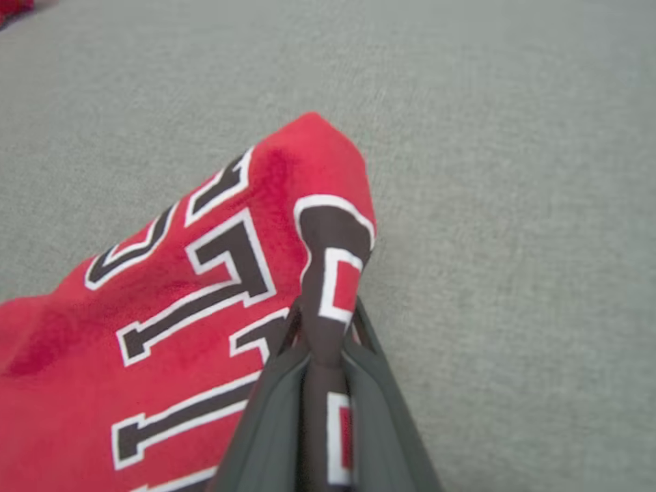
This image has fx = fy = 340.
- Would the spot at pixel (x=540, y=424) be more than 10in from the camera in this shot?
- No.
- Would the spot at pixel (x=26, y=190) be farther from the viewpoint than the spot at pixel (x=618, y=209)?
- Yes.
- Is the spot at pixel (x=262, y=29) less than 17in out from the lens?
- Yes.
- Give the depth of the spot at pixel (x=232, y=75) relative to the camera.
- Approx. 8.9in.
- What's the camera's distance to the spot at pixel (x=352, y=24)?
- Approx. 9.9in.
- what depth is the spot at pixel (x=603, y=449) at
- Approx. 4.3in.
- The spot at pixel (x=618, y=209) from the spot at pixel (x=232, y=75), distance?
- Approx. 8.9in.
